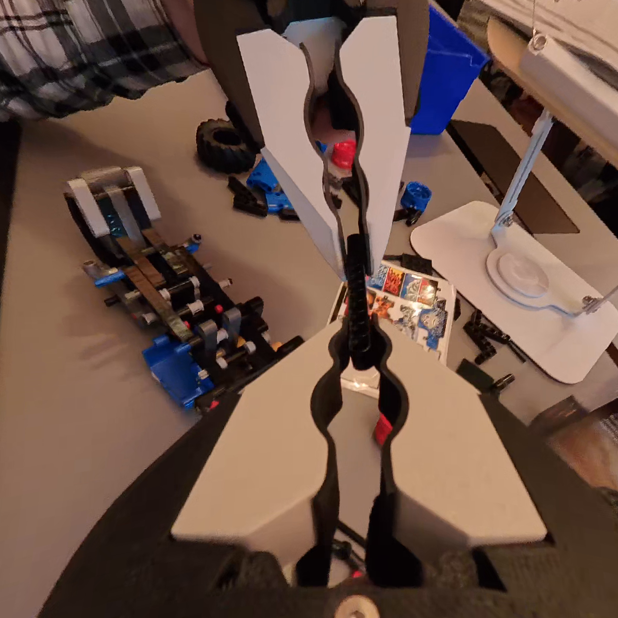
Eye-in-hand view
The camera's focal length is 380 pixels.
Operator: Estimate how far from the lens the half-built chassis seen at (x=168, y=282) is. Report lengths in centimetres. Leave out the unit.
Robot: 26
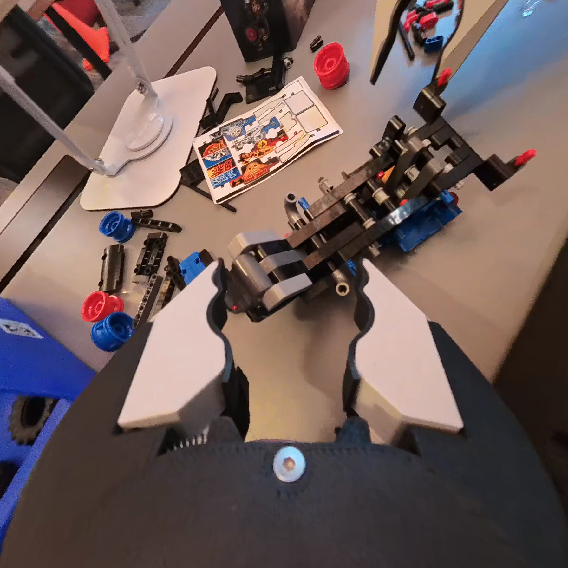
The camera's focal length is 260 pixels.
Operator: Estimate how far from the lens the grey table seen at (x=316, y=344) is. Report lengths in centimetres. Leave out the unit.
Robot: 19
